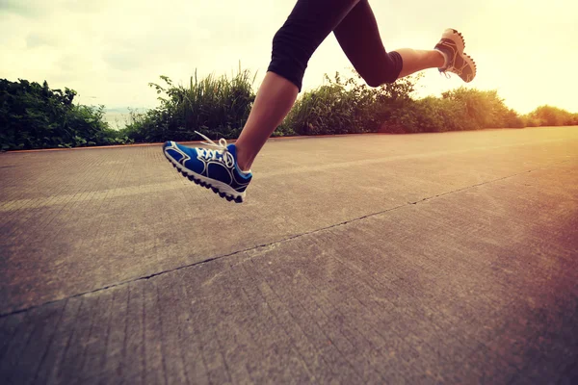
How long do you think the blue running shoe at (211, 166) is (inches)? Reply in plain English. The true length of the blue running shoe at (211, 166), not its pixel size, is 10.0 inches.
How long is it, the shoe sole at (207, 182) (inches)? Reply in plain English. The true length of the shoe sole at (207, 182), not its pixel size, is 10.3 inches.
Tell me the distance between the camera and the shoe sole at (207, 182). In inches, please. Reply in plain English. In this image, the depth of the shoe sole at (207, 182) is roughly 36.7 inches.
